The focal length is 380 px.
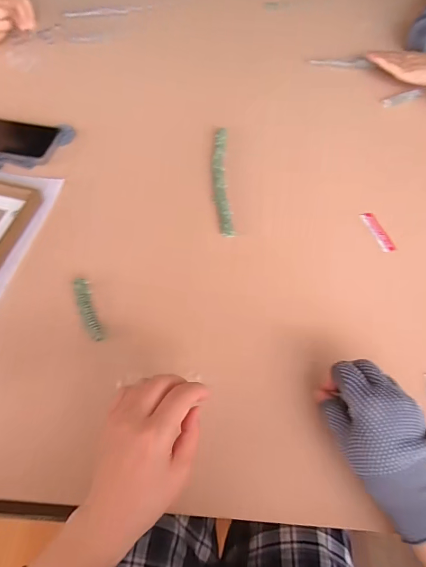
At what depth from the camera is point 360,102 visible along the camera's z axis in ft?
2.313

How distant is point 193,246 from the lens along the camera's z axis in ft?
1.670

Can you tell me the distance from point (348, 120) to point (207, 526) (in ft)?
2.279

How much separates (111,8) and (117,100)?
0.324 meters

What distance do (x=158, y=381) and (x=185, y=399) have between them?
0.092ft

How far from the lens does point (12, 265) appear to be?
0.487 m

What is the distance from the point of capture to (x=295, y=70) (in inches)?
29.51

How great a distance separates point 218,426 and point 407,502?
173 mm

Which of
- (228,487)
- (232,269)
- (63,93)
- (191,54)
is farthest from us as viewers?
(191,54)

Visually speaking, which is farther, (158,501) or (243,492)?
(243,492)

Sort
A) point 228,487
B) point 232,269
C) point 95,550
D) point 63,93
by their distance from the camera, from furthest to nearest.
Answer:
1. point 63,93
2. point 232,269
3. point 228,487
4. point 95,550

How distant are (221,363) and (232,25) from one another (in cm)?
73.8

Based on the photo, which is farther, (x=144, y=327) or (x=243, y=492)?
(x=144, y=327)

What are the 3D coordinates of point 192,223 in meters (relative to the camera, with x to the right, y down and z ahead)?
(-0.028, -0.082, 0.529)

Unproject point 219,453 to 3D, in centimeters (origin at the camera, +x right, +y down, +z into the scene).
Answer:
(0.6, 16.8, 37.8)

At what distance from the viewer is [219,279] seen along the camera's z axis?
489 mm

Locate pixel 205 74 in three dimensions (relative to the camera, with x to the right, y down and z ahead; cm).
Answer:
(-1.5, -40.3, 73.9)

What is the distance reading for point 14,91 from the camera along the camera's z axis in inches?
26.57

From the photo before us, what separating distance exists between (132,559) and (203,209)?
1.491 feet

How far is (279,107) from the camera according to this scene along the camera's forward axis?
27.34 inches

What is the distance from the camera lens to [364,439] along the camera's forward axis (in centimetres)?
32.9

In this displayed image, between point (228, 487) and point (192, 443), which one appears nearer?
point (192, 443)

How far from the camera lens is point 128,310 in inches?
17.79
